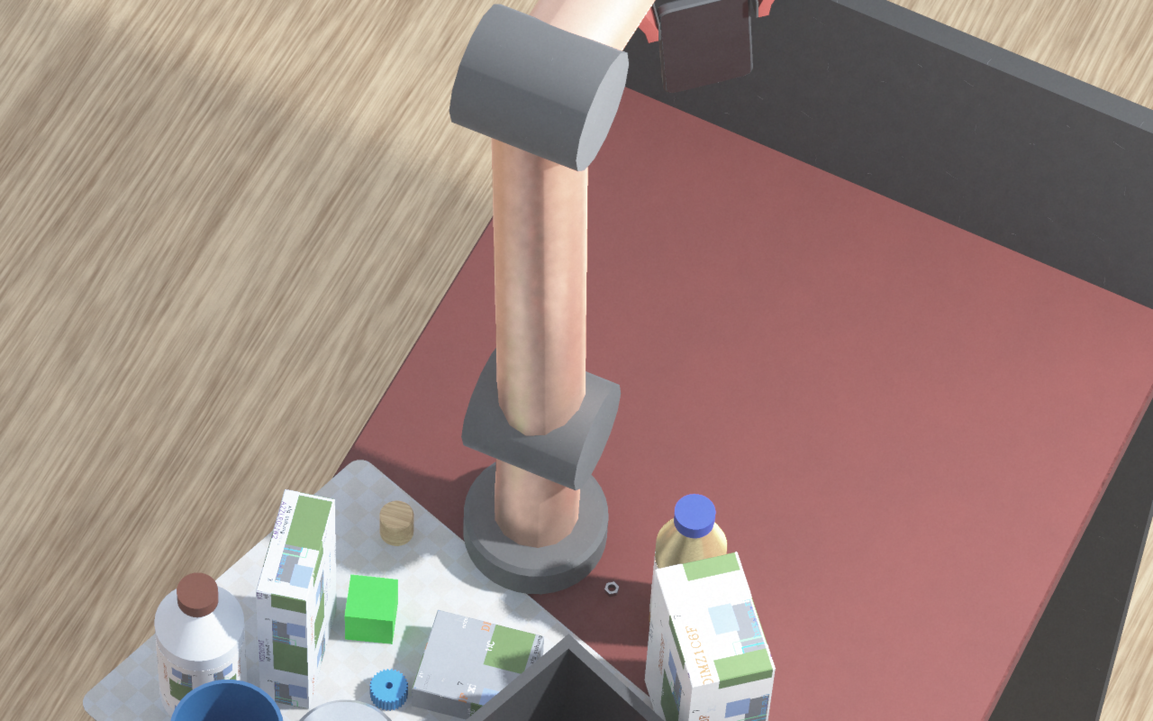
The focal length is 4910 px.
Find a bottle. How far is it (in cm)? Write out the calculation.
Position in the image: (198, 638)
Edge pixels: (156, 646), (244, 639)
Span in pixels = √((244 - 156)² + (646 - 639)²) = 88 px
Physical span ≈ 6.4 cm
Distance = focal length × physical span / span in pixels = 4910 × 6.4 / 88 = 357.1 cm
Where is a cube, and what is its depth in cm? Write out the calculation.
Position in the image: (371, 609)
Edge pixels: (368, 640), (374, 577)
Span in pixels = √((374 - 368)² + (640 - 577)²) = 63 px
Physical span ≈ 4.8 cm
Distance = focal length × physical span / span in pixels = 4910 × 4.8 / 63 = 374.1 cm
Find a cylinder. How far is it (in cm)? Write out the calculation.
Position in the image: (396, 523)
Edge pixels: (396, 501), (396, 545)
Span in pixels = 545 - 501 = 44 px
Physical span ≈ 3.4 cm
Distance = focal length × physical span / span in pixels = 4910 × 3.4 / 44 = 379.4 cm
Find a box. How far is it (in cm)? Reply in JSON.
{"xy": [296, 597], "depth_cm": 352.9}
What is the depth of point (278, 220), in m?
4.91
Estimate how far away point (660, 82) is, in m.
3.95
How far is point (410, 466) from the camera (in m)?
3.78
